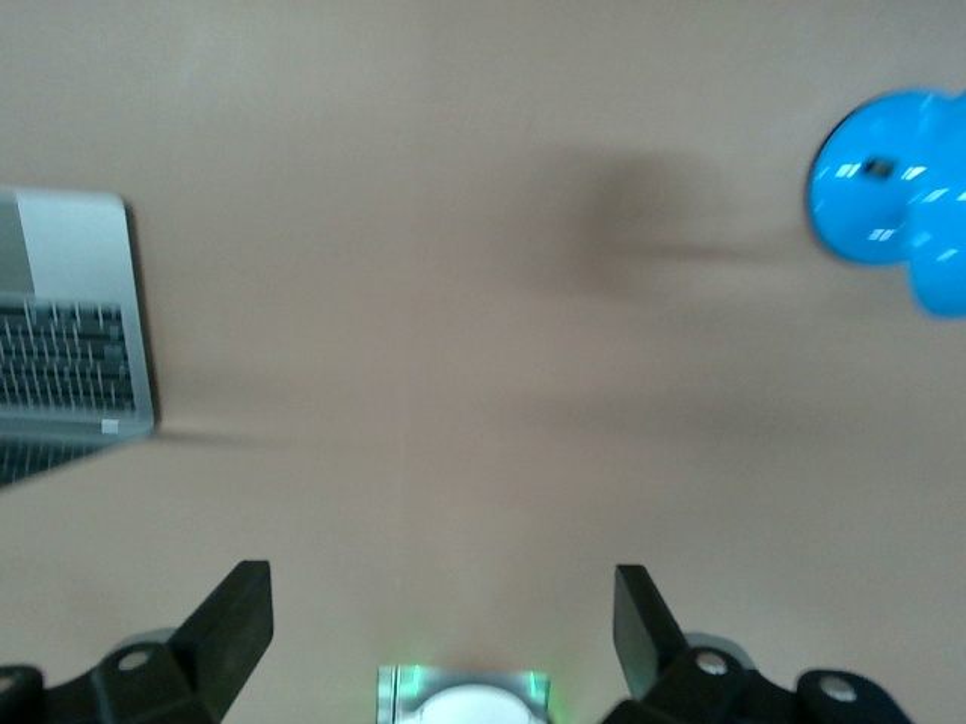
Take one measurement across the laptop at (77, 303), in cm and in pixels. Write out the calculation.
Real span ≈ 23.1 cm
Endpoints: (77, 192), (77, 457)
Apparent span = 457 − 192 = 265 px
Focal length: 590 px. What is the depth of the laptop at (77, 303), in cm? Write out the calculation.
Depth = focal length × real span / apparent span = 590 × 23.1 / 265 = 51.4 cm
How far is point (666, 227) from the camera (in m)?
0.50
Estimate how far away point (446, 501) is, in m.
0.58
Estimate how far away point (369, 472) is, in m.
0.57
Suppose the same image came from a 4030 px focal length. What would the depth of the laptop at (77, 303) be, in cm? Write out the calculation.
Depth = focal length × real span / apparent span = 4030 × 23.1 / 265 = 351.3 cm
